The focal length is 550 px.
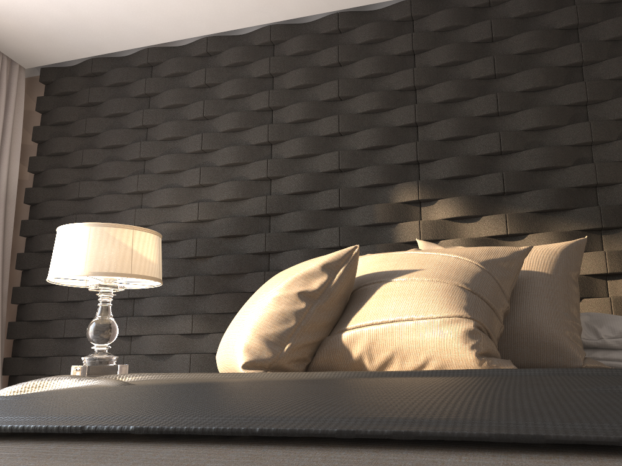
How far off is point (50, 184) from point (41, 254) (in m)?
0.42

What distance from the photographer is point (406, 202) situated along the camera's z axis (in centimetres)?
262

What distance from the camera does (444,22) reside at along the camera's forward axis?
271cm

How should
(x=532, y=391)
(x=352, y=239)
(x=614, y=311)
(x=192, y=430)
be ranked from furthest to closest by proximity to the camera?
(x=352, y=239), (x=614, y=311), (x=532, y=391), (x=192, y=430)

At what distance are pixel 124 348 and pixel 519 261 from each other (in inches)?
87.9

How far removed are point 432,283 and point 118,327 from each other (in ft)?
6.91

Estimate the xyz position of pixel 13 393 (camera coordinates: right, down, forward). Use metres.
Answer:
(-0.68, 0.37, 1.34)

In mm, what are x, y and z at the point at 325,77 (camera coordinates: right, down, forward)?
(79, -832, 2926)

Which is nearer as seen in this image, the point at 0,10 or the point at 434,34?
the point at 434,34

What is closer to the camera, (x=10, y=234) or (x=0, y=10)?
(x=0, y=10)

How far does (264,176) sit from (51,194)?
141 centimetres

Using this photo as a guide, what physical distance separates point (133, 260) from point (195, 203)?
70 centimetres

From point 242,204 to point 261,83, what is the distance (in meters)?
0.69

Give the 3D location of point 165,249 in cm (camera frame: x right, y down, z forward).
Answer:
(-79, 9, 309)

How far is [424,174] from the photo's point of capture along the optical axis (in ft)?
8.64

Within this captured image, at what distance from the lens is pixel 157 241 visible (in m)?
2.56

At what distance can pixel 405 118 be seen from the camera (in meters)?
2.69

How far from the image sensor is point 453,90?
262 cm

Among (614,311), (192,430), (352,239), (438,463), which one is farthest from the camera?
(352,239)

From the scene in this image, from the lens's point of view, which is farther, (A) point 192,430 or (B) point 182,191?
(B) point 182,191

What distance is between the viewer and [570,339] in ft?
5.19

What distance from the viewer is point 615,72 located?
7.72 ft

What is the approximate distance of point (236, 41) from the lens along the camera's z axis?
3204mm
